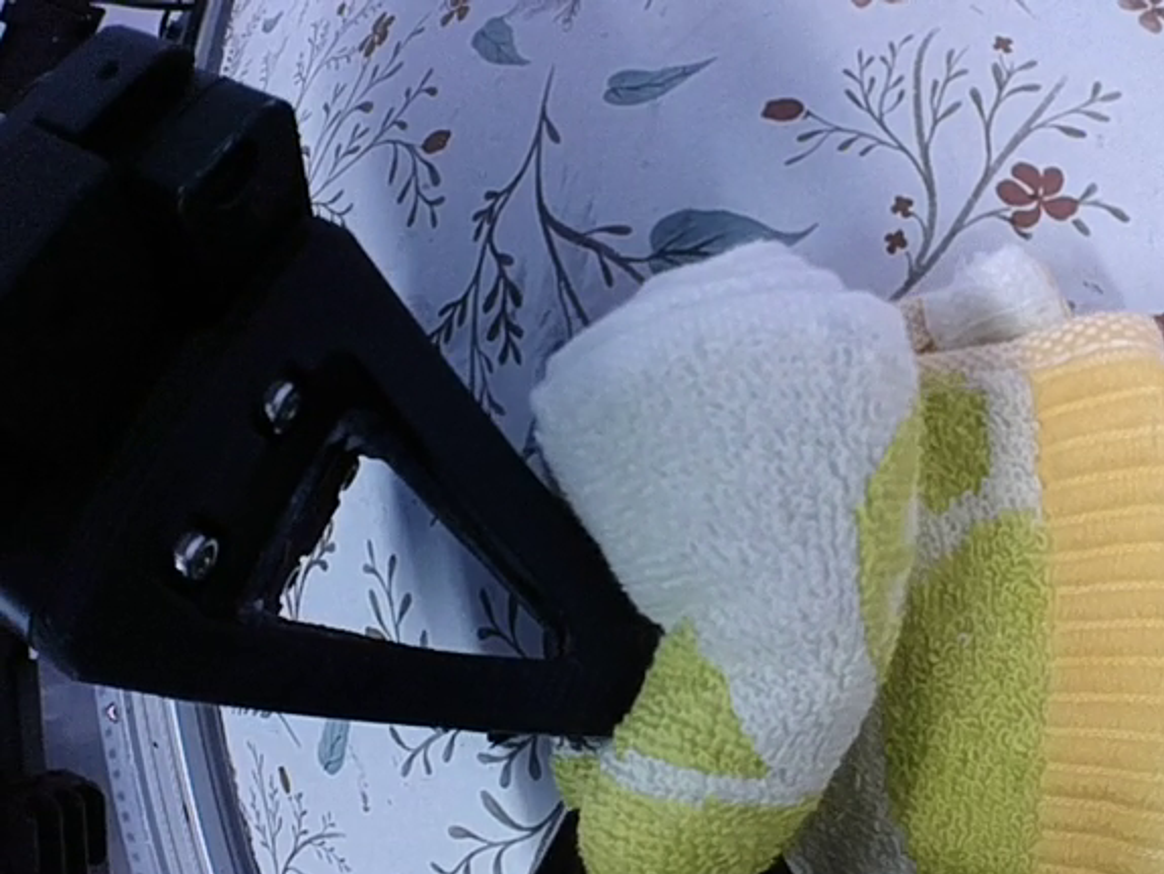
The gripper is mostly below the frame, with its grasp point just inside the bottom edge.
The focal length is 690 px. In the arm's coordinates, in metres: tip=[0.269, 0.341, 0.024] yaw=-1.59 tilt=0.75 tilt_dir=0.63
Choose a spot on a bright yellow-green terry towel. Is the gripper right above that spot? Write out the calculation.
Bright yellow-green terry towel: at (976, 536)
Where the gripper would land: (714, 800)
Gap right in the picture ≈ 0.044 m
Gap up in the picture ≈ 0.043 m
Picture right, in the arm's axes = (cos(yaw), sin(yaw)) = (cos(-1.59), sin(-1.59)) = (-0.019, -1.000)
Picture up, in the arm's axes = (-sin(yaw), cos(yaw)) = (1.000, -0.019)
Move = gap right × picture right + gap up × picture up = 0.044 × (-0.019, -1.000) + 0.043 × (1.000, -0.019) = (0.042, -0.045) m
Goal = tip + move = (0.269, 0.341) + (0.042, -0.045) = (0.311, 0.296) m
Distance to move = √(0.042² + (-0.045)²) = 0.062 m
Lined up (within 0.02 m)? 0.062 ≥ 0.02, so no
